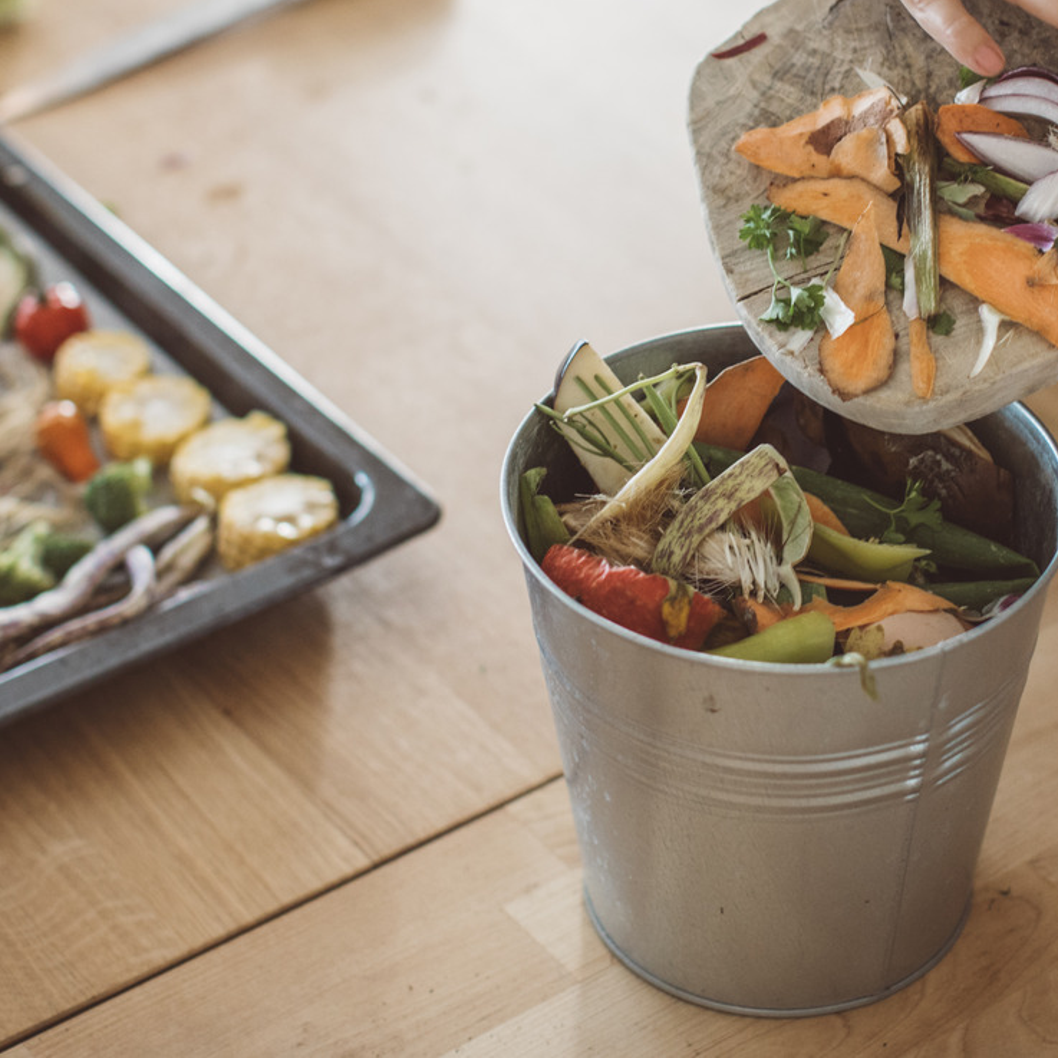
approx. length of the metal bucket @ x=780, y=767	197 mm
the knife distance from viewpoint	1255 mm
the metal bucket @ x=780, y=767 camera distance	668 mm
